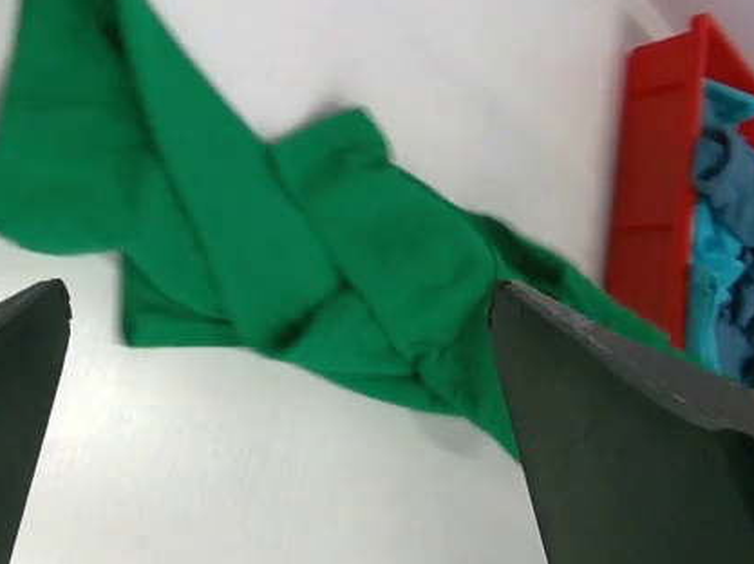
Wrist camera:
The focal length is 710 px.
1. How far is it, along the gripper's heading, from the fingertips to the green cloth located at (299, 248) (centimetres)? Use a full sentence.
The along-axis distance from the fingertips to the green cloth works out to 16.2cm.
2. The green cloth on the left side of the tool? (Y/N)
N.
